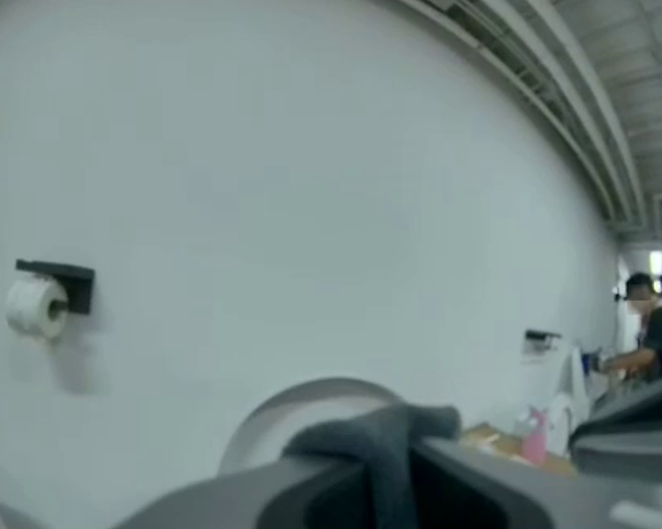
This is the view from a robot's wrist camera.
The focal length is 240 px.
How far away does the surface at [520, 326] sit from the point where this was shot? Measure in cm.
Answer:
86 cm
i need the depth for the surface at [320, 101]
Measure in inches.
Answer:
27 in
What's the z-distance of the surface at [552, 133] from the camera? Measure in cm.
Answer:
133 cm
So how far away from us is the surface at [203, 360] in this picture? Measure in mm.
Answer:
501 mm
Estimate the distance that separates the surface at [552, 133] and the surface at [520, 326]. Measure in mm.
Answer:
1633 mm
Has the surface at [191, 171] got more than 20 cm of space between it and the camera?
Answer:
yes
